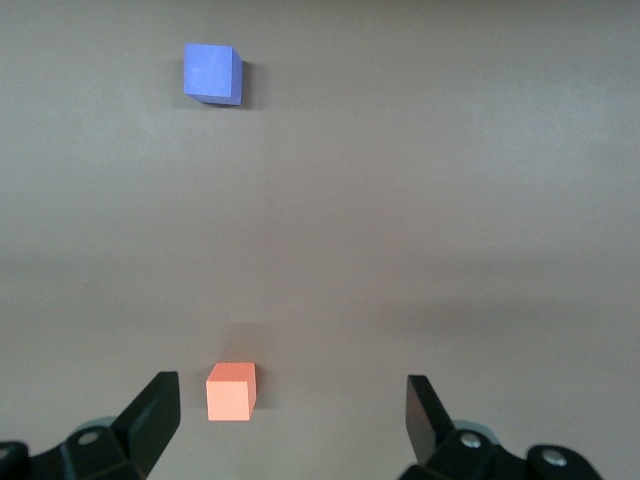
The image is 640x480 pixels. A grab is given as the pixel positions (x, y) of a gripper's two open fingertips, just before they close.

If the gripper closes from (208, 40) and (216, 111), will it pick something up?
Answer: Yes

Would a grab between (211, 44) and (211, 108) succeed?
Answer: Yes

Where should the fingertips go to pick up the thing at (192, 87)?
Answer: [[190, 99], [244, 58]]

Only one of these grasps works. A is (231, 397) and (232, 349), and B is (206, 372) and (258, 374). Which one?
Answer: B

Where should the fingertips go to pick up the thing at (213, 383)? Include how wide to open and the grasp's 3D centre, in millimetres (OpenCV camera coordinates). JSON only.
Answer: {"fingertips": [[205, 396], [261, 386]], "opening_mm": 88, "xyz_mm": [-136, 229, 588]}

